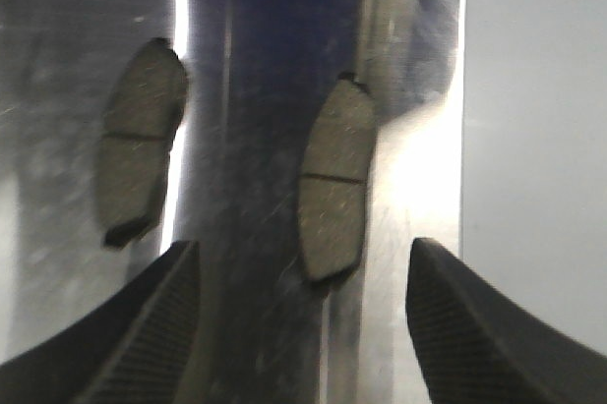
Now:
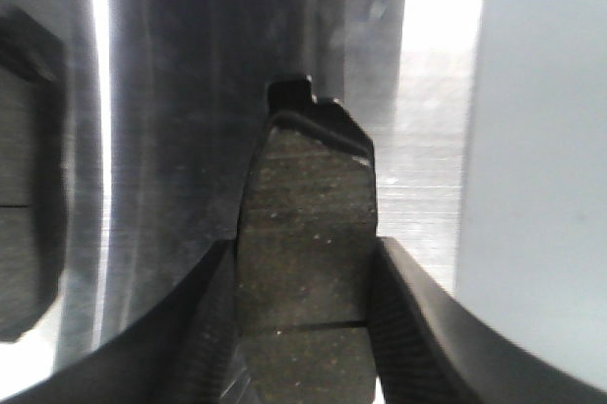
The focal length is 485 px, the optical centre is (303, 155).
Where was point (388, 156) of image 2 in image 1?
[403, 131]
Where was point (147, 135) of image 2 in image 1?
[239, 107]
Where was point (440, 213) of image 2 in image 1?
[443, 176]
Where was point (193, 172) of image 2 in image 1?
[266, 134]
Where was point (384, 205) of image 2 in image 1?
[401, 166]
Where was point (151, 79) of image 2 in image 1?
[248, 73]
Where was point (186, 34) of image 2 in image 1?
[273, 48]
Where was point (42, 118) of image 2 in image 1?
[180, 84]
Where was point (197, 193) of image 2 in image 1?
[267, 148]
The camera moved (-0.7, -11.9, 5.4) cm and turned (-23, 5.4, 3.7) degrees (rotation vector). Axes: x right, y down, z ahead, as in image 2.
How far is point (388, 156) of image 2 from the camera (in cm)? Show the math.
In image 1: (403, 131)
Lens distortion: small
Without the rotation = (403, 131) rotated by (23, -5.4, -3.7) degrees = (355, -84)
Shift in y = -84 - 156 = -240 px
Pixels from centre = -84 - 155 = -239 px
Depth = (focal length · move down - pixels from centre · move ahead) / shift = (485 · (-11.9) - (-239) · 5.4) / (-240) = (-5771.5 - (-1290.6)) / (-240) = -4480.9 / (-240) = 18.7 cm
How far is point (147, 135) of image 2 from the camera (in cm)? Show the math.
In image 1: (239, 107)
Lens distortion: small
Without the rotation = (239, 107) rotated by (23, -5.4, -3.7) degrees = (169, -106)
Shift in y = -106 - 135 = -241 px
Pixels from centre = -106 - 155 = -261 px
Depth = (focal length · move down - pixels from centre · move ahead) / shift = (485 · (-11.9) - (-261) · 5.4) / (-241) = (-5771.5 - (-1409.4)) / (-241) = -4362.1 / (-241) = 18.1 cm
